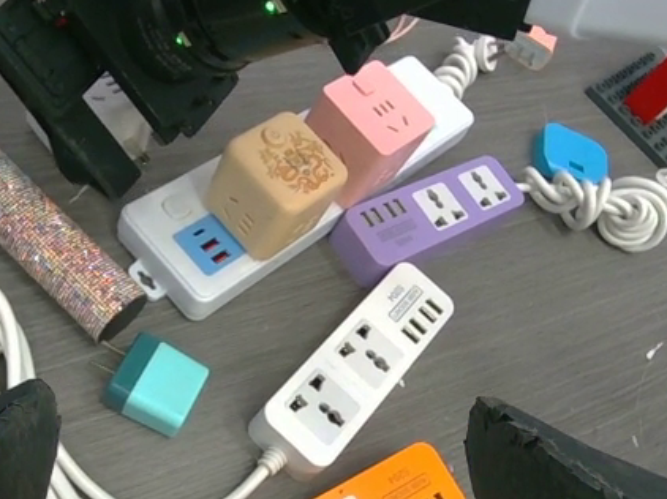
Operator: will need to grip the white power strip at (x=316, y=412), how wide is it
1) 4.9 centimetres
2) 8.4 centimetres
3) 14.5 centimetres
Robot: 1
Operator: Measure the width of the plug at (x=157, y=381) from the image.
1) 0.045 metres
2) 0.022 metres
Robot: 1
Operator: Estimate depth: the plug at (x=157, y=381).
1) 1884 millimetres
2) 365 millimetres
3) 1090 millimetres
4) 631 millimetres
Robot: 2
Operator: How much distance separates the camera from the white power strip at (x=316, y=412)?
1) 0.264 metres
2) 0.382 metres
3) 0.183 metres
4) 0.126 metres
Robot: 2
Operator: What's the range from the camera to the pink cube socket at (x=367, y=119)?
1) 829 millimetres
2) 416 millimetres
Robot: 2
